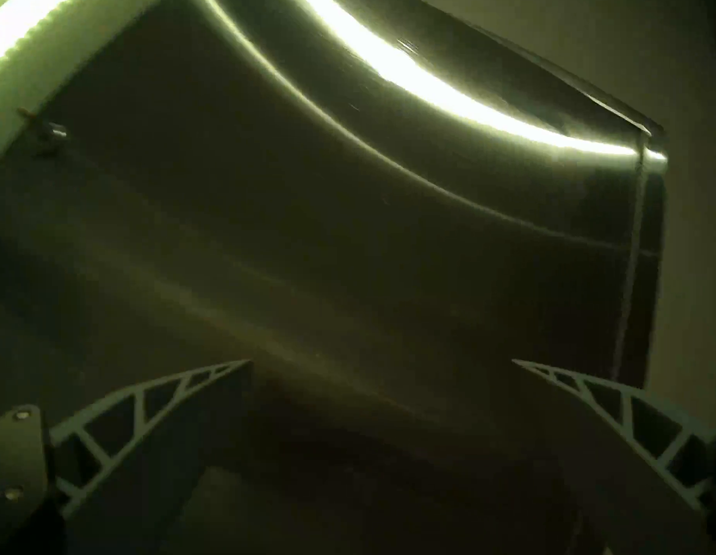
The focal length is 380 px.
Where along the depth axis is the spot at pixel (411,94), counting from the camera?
27.1 cm
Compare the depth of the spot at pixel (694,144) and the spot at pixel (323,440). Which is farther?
the spot at pixel (694,144)
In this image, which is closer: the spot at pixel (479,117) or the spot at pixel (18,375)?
the spot at pixel (18,375)
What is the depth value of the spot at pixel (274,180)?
23.5 cm
